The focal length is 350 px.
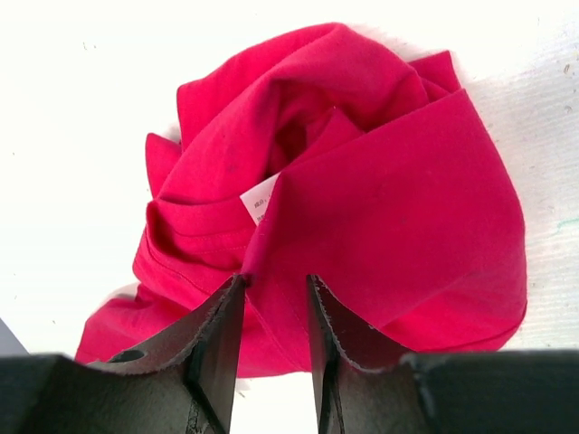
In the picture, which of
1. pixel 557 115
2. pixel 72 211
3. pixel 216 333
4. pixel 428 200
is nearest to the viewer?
pixel 216 333

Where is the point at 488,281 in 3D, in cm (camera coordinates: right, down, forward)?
(8.9, 2.8, 16.0)

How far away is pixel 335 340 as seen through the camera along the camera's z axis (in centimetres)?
8.0

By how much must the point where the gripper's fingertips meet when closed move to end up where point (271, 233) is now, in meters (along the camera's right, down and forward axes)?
(-0.002, -0.018, 0.006)

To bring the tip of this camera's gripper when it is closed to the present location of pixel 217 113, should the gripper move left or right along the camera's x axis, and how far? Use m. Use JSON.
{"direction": "left", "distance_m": 0.032}

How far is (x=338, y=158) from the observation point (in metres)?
0.15

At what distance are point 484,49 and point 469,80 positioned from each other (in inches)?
0.59

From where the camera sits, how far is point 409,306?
0.15 metres

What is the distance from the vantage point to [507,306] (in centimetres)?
17.5

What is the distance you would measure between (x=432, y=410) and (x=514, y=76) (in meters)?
0.19

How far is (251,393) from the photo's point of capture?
327mm

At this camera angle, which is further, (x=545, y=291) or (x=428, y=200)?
(x=545, y=291)

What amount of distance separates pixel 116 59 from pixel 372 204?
189 millimetres

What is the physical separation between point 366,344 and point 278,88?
0.11m

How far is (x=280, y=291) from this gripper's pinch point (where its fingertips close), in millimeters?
15

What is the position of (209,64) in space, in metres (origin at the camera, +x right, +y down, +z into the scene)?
(-0.051, -0.092, 0.207)

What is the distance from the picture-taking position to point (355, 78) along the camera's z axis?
5.80 inches

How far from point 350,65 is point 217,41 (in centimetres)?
9.5

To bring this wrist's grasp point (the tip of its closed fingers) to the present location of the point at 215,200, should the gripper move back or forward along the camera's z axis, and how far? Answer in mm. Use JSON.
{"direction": "forward", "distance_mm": 24}

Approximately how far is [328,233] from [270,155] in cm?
4.4

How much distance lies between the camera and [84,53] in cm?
22.6

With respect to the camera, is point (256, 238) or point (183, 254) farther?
point (183, 254)

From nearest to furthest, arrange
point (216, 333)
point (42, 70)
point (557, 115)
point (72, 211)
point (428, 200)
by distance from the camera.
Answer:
point (216, 333), point (428, 200), point (557, 115), point (42, 70), point (72, 211)

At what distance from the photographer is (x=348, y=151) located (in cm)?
14.7

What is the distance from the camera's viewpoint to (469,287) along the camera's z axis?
164 millimetres

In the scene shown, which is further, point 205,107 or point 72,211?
point 72,211

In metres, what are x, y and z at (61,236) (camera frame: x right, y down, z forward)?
(-0.205, 0.015, 0.306)
